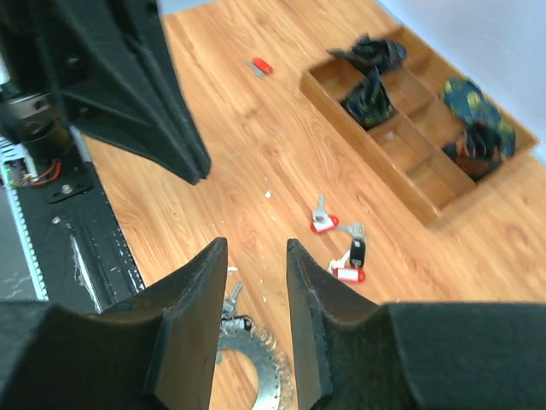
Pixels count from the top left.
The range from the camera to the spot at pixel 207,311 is 10.3 cm.
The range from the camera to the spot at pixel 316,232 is 51.6 cm.
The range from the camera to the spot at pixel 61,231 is 48.7 cm.
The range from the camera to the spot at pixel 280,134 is 59.4 cm.
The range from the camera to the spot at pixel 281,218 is 52.5 cm.
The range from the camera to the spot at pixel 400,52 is 59.2 cm.
